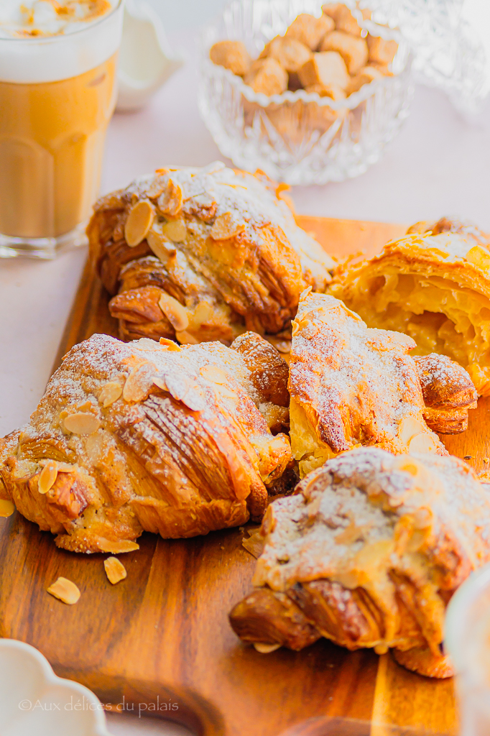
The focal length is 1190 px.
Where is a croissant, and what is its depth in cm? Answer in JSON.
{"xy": [202, 254], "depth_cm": 54.9}
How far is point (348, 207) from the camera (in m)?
0.709
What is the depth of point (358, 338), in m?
0.513
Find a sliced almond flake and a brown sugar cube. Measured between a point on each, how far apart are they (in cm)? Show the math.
Sliced almond flake: pixel (139, 222), depth ≈ 55.3 cm
Brown sugar cube: pixel (325, 70), depth ≈ 66.1 cm
Offset across the image ≈ 13.5 cm
Depth offset = 66.1 - 55.3 = 10.8 cm
Straight-line distance = sqrt(offset across the image^2 + depth offset^2) = sqrt(13.5^2 + 10.8^2) = 17.3 cm
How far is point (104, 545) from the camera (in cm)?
47.8
